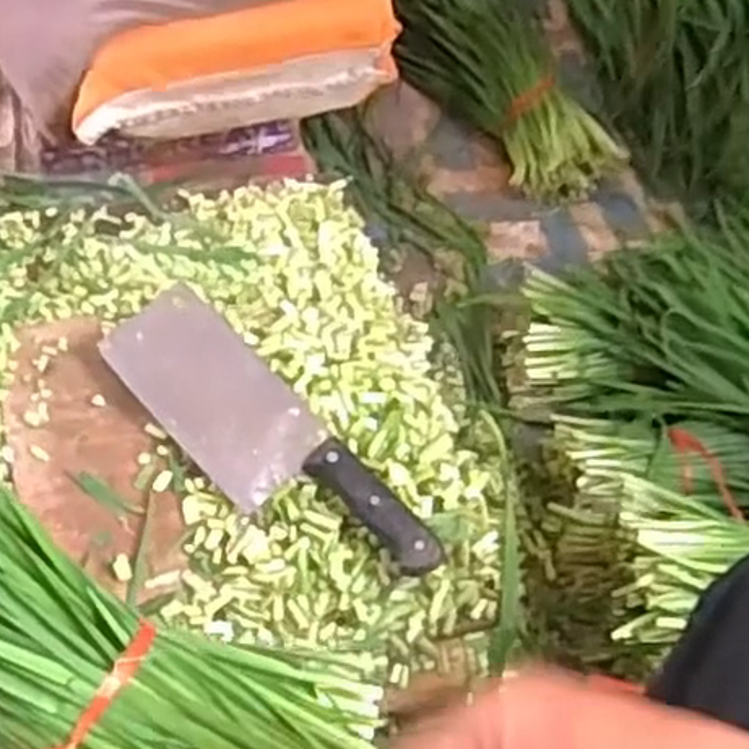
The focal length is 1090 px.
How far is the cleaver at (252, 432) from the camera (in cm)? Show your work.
Opposite edges: (146, 305), (411, 575)
True size ≈ 25.9 cm
Apparent size = √((411 − 146)² + (575 − 305)²) = 378 px
Depth = focal length × true size ÷ apparent size = 1090 × 25.9 ÷ 378 = 74.7 cm
